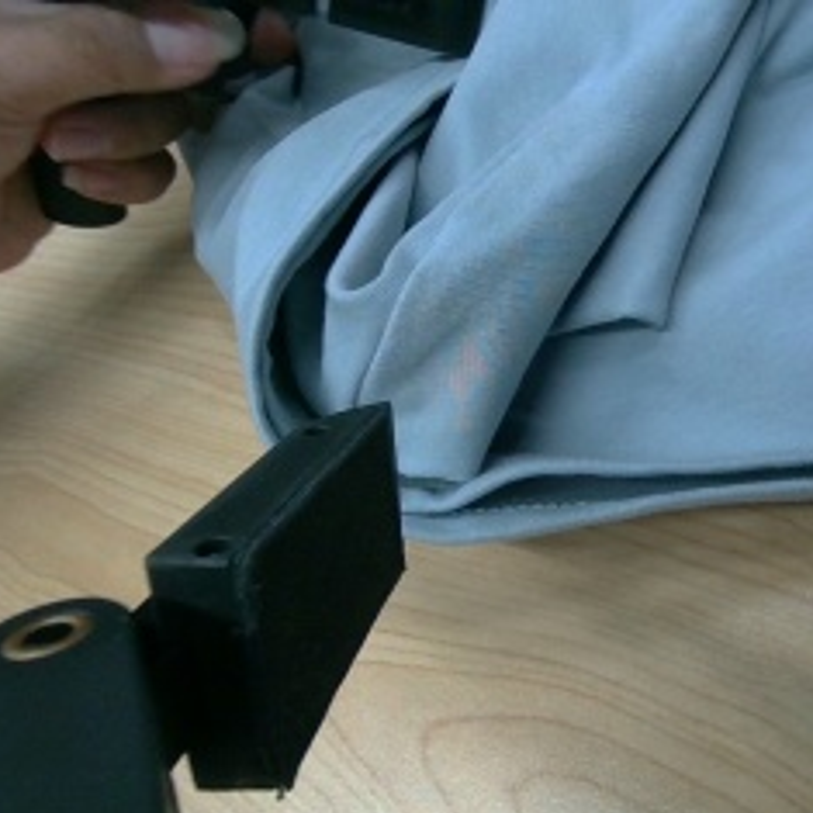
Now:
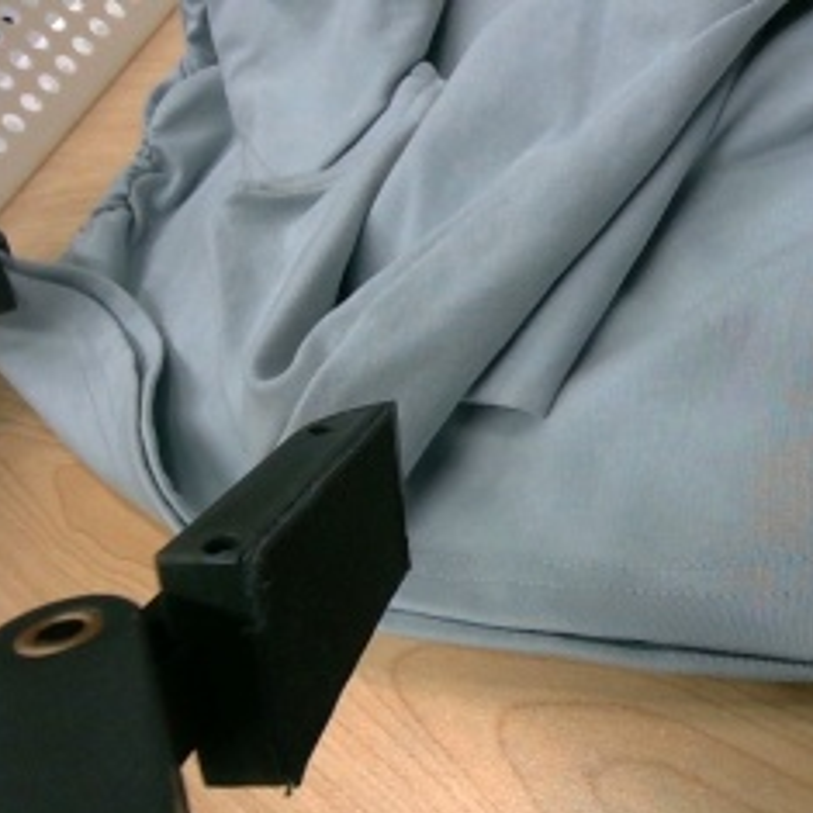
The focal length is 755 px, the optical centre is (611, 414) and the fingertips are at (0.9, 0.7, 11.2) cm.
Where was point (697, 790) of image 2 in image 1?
[614, 803]
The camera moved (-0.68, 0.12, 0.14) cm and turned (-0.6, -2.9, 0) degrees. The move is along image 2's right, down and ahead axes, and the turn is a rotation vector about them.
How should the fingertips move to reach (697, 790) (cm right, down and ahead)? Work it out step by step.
Same point in image 1: (614, 803)
Lens distortion: small
Corrected for the turn = (614, 803) rotated by (0.6, 2.9, 0) degrees = (652, 794)
Disparity in x = 652 - 697 = -45 px
Pixels from centre = 652 - 611 = 41 px
Depth = (focal length × move right - pixels from centre × move ahead) / disparity = (755 × (-0.68) - 41 × 0.14) / (-45) = (-513.4 - 5.74) / (-45) = -519.14 / (-45) = 11.5 cm
Right of the camera = (x - centre x) × depth / focal length = (697 - 611) × 11.5 / 755 = 1.3 cm
Down from the camera = (y - centre y) × depth / focal length = (790 - 414) × 11.5 / 755 = 5.7 cm
Offset = (right, down, depth) - fingertips = (1.3, 5.7, 11.5) - (0.9, 0.7, 11.2) = (0.4, 5.0, 0.3) cm
Between the fingers? no
